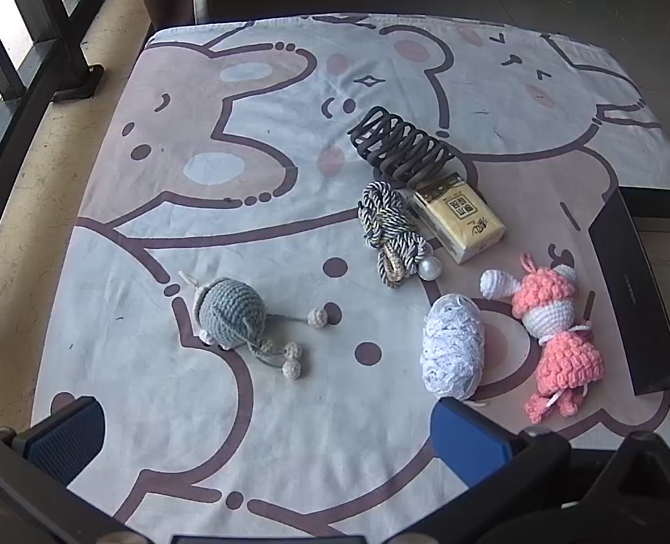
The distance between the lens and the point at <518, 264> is 44.0 centimetres.
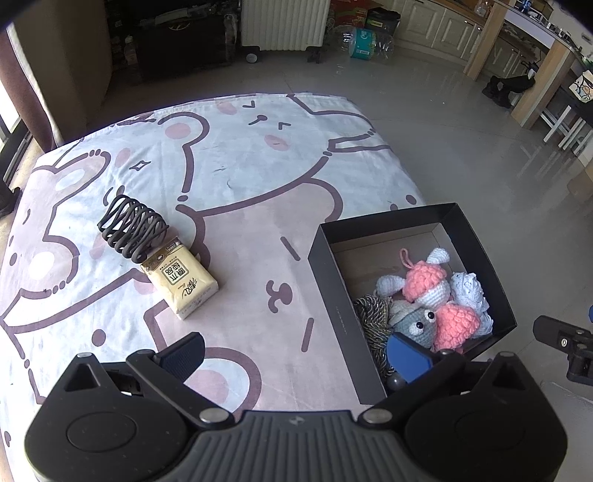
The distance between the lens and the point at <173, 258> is 27.7 centimetres.
